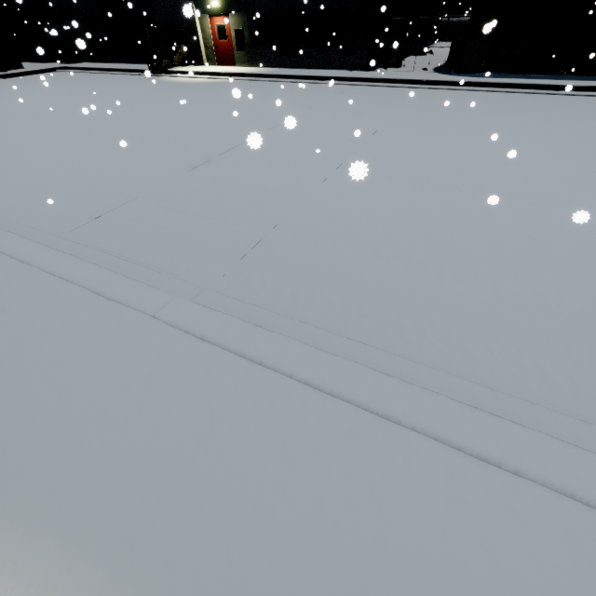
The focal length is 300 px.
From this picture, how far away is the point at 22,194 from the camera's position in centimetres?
601

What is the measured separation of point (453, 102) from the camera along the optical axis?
10820 mm

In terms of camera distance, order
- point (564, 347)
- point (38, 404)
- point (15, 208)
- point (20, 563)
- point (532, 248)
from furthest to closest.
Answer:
point (15, 208) → point (532, 248) → point (564, 347) → point (38, 404) → point (20, 563)

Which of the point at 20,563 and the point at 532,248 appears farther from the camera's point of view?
the point at 532,248

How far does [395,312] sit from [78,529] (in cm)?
310

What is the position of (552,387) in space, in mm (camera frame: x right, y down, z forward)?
(2240, 790, 2621)

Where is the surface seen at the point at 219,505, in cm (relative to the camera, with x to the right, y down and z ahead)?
(-48, 127, 183)

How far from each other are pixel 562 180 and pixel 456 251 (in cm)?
372

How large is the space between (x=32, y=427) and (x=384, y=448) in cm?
257

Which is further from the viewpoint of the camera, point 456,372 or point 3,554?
point 456,372

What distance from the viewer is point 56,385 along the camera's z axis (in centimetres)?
247

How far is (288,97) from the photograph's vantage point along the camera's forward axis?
12445 millimetres

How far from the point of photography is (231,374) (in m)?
2.50

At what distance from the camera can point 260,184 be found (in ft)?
19.6

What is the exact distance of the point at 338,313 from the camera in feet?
11.0

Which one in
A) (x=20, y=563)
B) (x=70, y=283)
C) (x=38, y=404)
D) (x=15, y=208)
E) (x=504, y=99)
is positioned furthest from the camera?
(x=504, y=99)

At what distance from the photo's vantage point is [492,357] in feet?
9.39

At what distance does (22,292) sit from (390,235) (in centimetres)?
471

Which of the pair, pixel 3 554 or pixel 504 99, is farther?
pixel 504 99

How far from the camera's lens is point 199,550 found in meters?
1.68

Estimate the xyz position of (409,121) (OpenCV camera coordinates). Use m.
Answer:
(3.42, -5.42, 9.16)

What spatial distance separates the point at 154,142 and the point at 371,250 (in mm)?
7433

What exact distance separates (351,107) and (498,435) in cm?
1170
